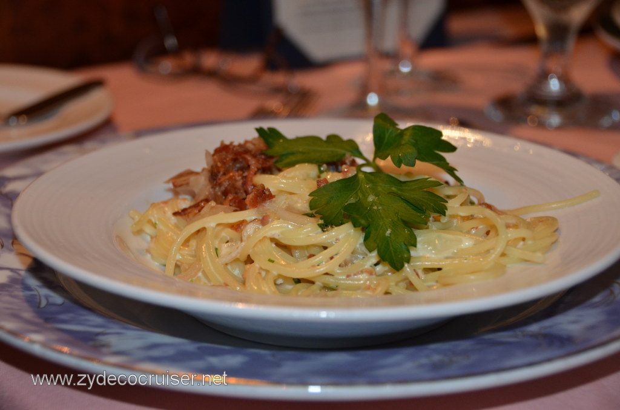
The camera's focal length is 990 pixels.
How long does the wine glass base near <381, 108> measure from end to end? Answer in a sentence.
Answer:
Measured along its longest side, the wine glass base near <381, 108> is about 6.8 cm.
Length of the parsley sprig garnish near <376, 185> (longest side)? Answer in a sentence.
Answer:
Measured along its longest side, the parsley sprig garnish near <376, 185> is about 7.6 cm.
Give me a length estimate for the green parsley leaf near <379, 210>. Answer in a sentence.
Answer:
Measured end to end, the green parsley leaf near <379, 210> is approximately 5.0 cm.
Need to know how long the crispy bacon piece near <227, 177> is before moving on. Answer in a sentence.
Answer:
The true length of the crispy bacon piece near <227, 177>, not its pixel size, is 4.7 cm.
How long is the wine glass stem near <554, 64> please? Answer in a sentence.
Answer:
The estimated length of the wine glass stem near <554, 64> is 4.7 cm.
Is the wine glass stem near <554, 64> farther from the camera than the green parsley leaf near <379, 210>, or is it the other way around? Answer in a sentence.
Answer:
Of the wine glass stem near <554, 64> and the green parsley leaf near <379, 210>, the one farther from the camera is the wine glass stem.
